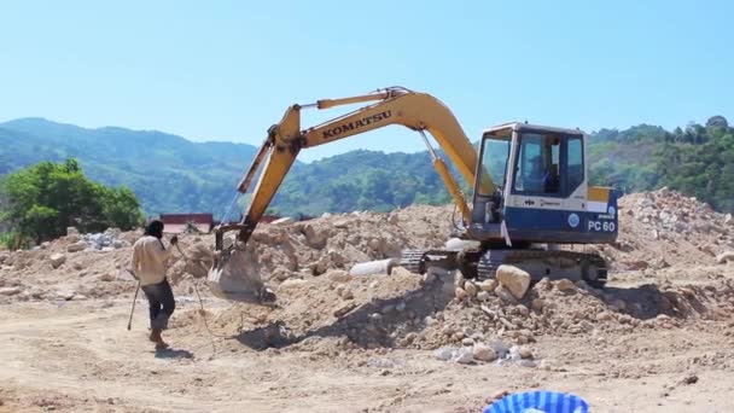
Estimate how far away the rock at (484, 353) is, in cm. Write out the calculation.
Opposite edges: (472, 353), (497, 353)
Physical size: about 25.4 cm
Size in the image = 497 - 472 = 25 px
Focal length: about 870 px
Distance from the camera = focal length * physical size / size in the image = 870 * 25.4 / 25 = 883.9 cm
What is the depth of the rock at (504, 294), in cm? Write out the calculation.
Opposite edges: (496, 286), (517, 303)
Physical size: about 32.8 cm
Size in the image = sqrt((517 - 496)^2 + (303 - 286)^2) = 27 px
Distance from the camera = focal length * physical size / size in the image = 870 * 32.8 / 27 = 1056.9 cm
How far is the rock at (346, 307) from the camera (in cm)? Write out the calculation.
Opposite edges: (333, 316), (355, 301)
Physical size: about 31.9 cm
Size in the image = sqrt((355 - 333)^2 + (316 - 301)^2) = 27 px
Distance from the camera = focal length * physical size / size in the image = 870 * 31.9 / 27 = 1027.9 cm
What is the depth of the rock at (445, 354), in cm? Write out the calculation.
Opposite edges: (433, 353), (456, 354)
Physical size: about 24.2 cm
Size in the image = sqrt((456 - 433)^2 + (354 - 353)^2) = 23 px
Distance from the camera = focal length * physical size / size in the image = 870 * 24.2 / 23 = 915.4 cm
